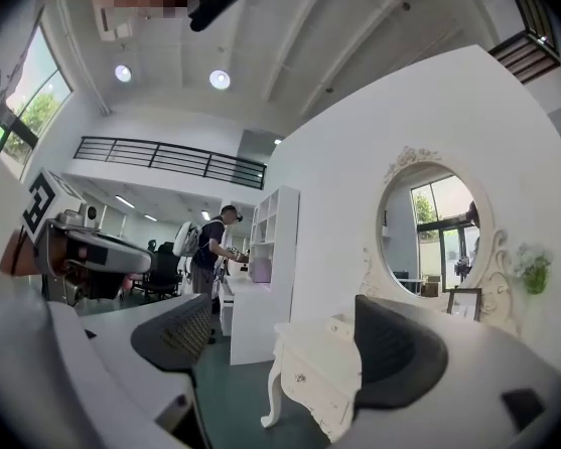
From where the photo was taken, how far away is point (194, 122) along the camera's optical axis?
3.749 metres

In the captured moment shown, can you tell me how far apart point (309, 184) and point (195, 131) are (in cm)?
423.9

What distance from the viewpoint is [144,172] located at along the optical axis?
294.0cm

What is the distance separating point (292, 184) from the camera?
203.6cm

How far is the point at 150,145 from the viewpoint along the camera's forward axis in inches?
121.40

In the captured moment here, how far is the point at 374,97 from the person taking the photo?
2.727ft

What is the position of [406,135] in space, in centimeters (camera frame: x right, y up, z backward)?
(69.0, 48.2, -61.7)

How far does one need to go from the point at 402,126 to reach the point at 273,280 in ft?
5.233

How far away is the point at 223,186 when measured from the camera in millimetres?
3573

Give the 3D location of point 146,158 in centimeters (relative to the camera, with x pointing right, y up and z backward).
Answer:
(-352.1, 172.2, -301.7)

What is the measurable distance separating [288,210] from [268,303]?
3.286ft

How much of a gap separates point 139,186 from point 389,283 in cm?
489.8

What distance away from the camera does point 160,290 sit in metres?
2.096

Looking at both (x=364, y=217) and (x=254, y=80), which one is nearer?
(x=364, y=217)

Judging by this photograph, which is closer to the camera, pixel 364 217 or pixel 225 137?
pixel 364 217

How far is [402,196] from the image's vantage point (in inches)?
25.59

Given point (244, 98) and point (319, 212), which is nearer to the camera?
point (319, 212)
